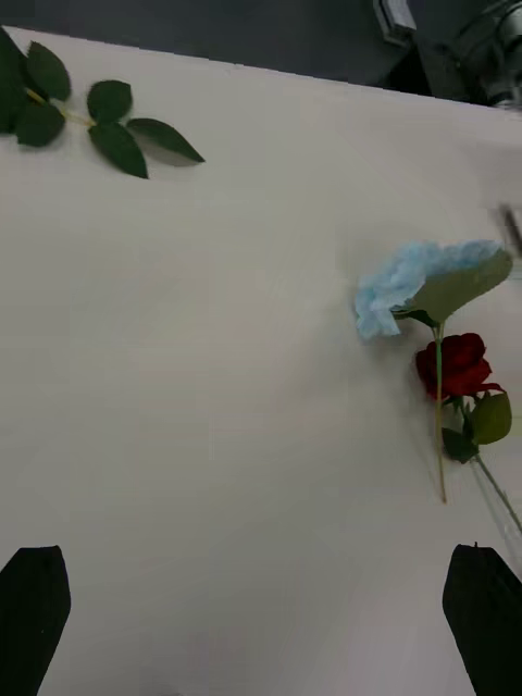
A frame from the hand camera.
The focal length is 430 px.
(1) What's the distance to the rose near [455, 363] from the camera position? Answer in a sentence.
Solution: The camera sees the rose near [455, 363] at a depth of 462 mm.
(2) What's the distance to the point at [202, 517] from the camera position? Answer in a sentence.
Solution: The camera sees the point at [202, 517] at a depth of 324 mm.
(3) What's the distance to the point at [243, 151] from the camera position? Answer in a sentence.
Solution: The camera sees the point at [243, 151] at a depth of 447 mm.
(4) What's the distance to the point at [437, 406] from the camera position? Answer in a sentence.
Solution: The camera sees the point at [437, 406] at a depth of 466 mm.
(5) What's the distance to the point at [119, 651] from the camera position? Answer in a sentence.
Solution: The camera sees the point at [119, 651] at a depth of 272 mm.
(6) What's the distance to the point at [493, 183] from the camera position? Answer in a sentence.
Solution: The camera sees the point at [493, 183] at a depth of 745 mm.
